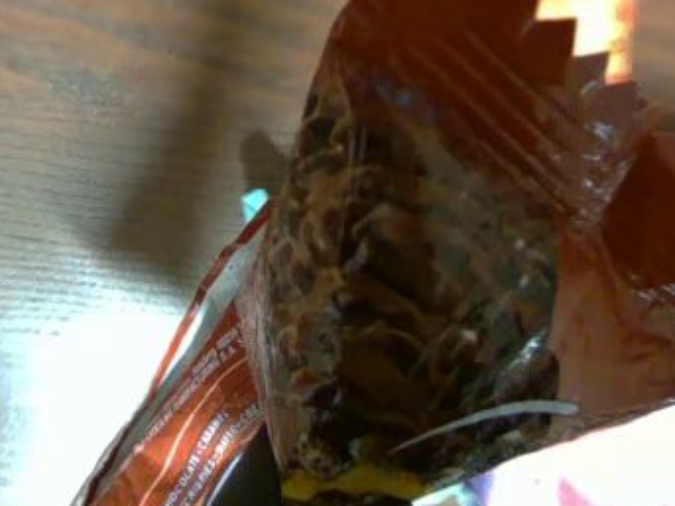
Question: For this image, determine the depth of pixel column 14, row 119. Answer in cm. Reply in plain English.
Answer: Relative to the camera, pixel column 14, row 119 sits at a depth of 18.7 cm.

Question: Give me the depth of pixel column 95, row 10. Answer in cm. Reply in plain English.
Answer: Pixel column 95, row 10 lies at roughly 18.3 cm from the camera.

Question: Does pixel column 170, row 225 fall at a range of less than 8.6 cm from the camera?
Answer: No

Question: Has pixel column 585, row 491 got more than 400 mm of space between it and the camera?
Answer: No

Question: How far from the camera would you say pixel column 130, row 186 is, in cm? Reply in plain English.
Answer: The depth of pixel column 130, row 186 is 20.3 cm.

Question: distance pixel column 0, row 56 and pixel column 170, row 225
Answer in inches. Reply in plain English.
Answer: The 3D distance between pixel column 0, row 56 and pixel column 170, row 225 comes to 2.8 in.

